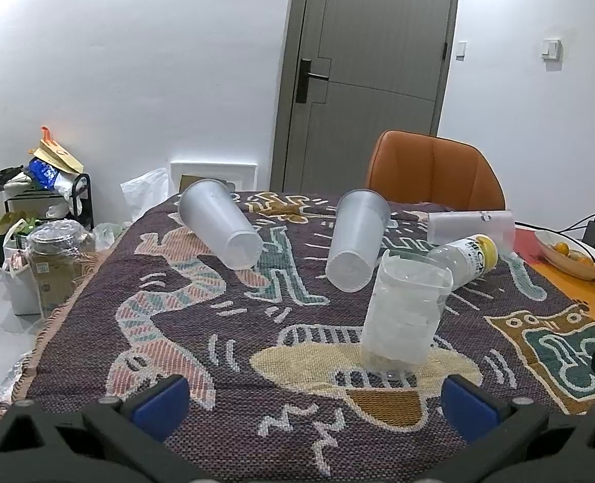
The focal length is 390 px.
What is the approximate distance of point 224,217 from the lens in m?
0.483

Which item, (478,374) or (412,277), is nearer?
(412,277)

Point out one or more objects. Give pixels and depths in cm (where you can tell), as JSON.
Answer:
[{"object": "clear frosted cup", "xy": [404, 313]}, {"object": "patterned cloth", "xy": [198, 303], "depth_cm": 40.3}, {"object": "orange chair", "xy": [435, 172], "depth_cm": 112.2}]

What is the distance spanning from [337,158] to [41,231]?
4.840 ft

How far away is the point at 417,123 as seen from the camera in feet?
6.510

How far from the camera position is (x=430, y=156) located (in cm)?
111.9

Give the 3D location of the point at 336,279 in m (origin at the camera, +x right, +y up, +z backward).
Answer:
(0.047, -0.045, -0.459)

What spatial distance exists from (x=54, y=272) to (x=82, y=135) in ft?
2.895

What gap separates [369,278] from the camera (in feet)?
1.481

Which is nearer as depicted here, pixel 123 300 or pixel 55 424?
pixel 55 424

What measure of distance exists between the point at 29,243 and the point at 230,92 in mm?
1173

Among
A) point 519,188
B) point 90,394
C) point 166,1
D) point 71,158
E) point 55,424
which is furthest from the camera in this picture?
point 71,158

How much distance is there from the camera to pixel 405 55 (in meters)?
1.827

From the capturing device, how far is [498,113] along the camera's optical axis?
144.6cm

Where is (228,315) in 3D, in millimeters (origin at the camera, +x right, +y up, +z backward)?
(-72, -76, -387)

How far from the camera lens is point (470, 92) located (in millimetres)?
1665

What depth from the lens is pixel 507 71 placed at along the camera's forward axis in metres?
1.356

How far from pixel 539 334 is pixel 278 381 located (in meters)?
0.331
